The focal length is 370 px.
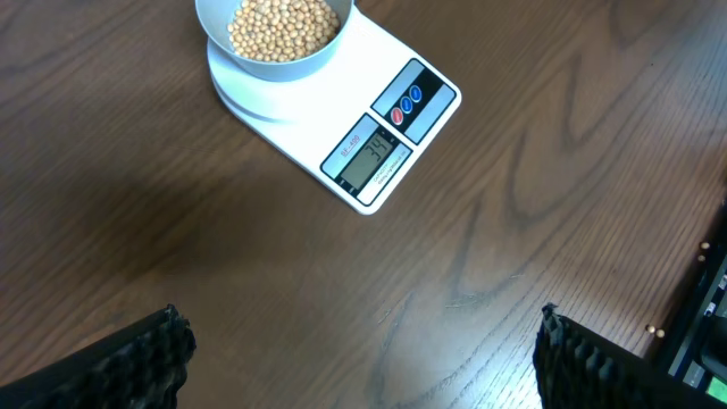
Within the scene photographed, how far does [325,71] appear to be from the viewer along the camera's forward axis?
1.054 feet

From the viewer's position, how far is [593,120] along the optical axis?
1.215 ft

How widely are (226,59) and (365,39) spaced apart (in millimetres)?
127

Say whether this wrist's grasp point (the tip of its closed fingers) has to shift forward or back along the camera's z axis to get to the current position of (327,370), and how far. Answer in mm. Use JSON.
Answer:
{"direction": "forward", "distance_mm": 208}

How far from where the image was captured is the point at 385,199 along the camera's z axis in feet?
1.063

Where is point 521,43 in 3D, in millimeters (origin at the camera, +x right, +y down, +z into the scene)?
(164, -170, 385)

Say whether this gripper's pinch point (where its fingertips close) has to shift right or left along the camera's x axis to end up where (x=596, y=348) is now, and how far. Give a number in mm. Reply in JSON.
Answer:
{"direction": "right", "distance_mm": 49}

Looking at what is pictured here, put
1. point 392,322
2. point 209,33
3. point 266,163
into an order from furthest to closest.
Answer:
point 266,163 > point 392,322 > point 209,33

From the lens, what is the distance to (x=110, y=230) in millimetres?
317

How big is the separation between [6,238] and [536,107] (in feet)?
1.632

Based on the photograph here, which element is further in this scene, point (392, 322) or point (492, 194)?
point (492, 194)

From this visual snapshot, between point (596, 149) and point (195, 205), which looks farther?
point (596, 149)

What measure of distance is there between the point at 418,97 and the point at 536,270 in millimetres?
192

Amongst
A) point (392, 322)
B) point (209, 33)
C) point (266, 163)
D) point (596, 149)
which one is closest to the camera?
point (209, 33)

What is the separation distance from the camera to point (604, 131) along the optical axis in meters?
0.368

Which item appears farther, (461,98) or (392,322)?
(461,98)

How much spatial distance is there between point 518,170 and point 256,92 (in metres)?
0.251

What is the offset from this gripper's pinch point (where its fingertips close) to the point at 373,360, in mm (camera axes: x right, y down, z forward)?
(7, 96, 212)

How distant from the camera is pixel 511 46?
1.259 feet

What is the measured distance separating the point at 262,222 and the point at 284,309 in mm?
78

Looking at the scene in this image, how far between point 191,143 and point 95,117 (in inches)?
3.67

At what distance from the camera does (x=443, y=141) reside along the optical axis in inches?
13.97

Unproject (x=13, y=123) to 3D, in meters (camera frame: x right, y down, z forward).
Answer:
(-0.322, -0.074, 0.333)

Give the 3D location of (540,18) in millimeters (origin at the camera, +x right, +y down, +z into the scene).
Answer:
(187, -200, 394)

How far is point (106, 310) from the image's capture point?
0.303 m

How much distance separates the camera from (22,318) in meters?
0.297

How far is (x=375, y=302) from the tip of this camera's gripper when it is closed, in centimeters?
22.8
